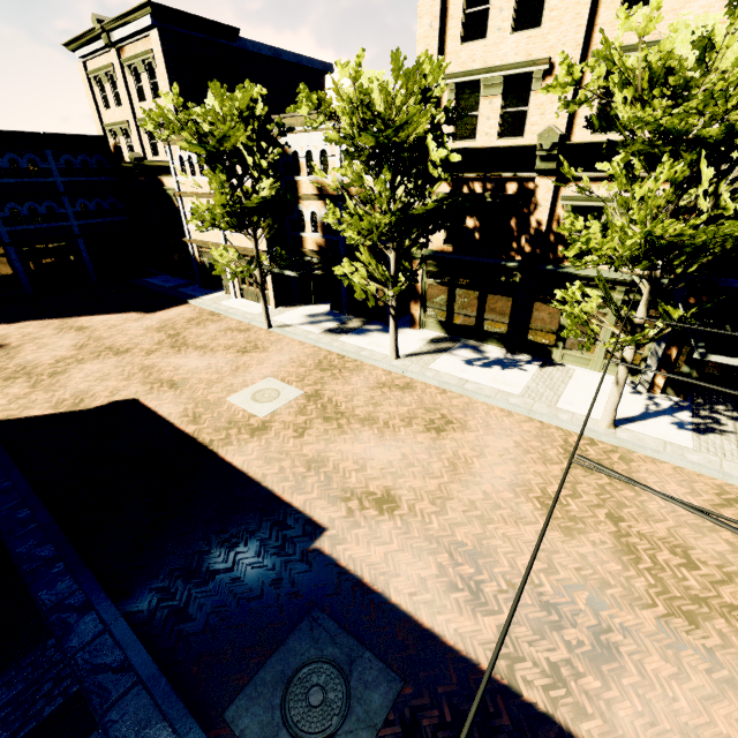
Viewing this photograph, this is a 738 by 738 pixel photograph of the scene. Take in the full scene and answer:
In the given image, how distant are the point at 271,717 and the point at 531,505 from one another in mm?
6830

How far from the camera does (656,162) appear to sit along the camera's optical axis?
7961mm

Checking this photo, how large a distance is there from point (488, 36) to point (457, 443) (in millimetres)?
13905

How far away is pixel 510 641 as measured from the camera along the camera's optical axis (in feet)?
21.4

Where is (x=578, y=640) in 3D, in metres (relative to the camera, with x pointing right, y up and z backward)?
(3.71, -4.82, -6.54)

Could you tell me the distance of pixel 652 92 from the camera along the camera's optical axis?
7.55 m

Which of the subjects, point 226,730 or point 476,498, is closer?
point 226,730

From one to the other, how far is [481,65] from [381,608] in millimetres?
17016

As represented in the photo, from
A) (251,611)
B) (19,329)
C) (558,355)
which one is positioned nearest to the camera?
(251,611)

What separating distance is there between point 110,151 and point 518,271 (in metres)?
30.9

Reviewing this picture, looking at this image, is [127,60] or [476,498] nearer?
[476,498]

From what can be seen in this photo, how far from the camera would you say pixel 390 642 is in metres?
6.54

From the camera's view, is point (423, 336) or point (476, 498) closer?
point (476, 498)

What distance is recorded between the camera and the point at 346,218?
45.6 feet

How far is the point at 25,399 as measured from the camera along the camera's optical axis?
45.2ft

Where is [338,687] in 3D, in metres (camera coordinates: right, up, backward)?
(-0.49, -5.15, -5.96)

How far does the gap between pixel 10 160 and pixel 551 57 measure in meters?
31.2

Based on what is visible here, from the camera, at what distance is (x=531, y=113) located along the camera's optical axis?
12.9 m

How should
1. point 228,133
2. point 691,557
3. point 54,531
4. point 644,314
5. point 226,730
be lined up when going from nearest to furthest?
point 226,730
point 691,557
point 54,531
point 644,314
point 228,133

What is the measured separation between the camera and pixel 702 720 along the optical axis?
5.58 metres

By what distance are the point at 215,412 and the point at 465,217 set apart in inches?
502

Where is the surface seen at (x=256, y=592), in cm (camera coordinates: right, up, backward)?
(-224, -445, -736)

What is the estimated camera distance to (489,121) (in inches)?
539
